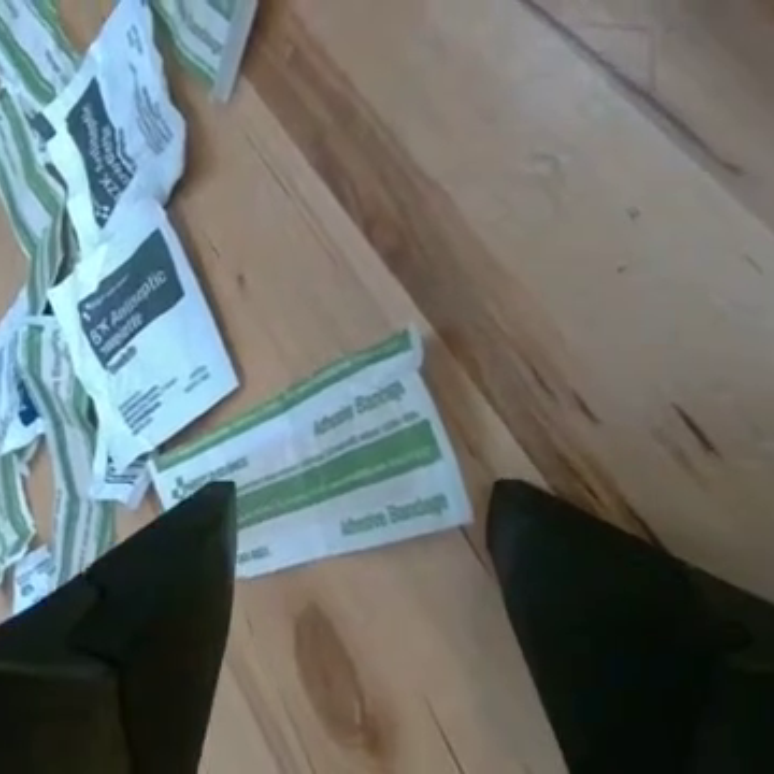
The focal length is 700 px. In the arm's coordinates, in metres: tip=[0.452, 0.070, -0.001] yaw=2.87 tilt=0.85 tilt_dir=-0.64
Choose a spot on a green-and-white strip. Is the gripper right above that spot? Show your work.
Green-and-white strip: pixel (319, 456)
Spot straight below the gripper: (422, 494)
Gap right in the picture: about -0.024 m
Gap up in the picture: about 0.004 m
Picture right, in the arm's axes = (cos(yaw), sin(yaw)) = (cos(2.87), sin(2.87)) = (-0.963, 0.268)
Picture up, in the arm's axes = (-sin(yaw), cos(yaw)) = (-0.268, -0.963)
Move = gap right * picture right + gap up * picture up = -0.024 * (-0.963, 0.268) + 0.004 * (-0.268, -0.963) = (0.022, -0.010) m
Target = tip + move = (0.452, 0.070) + (0.022, -0.010) = (0.474, 0.060) m
Length of the move = sqrt(0.022^2 + (-0.010)^2) = 0.024 m
Lined up (within 0.02 m)? 0.024 >= 0.02, so no
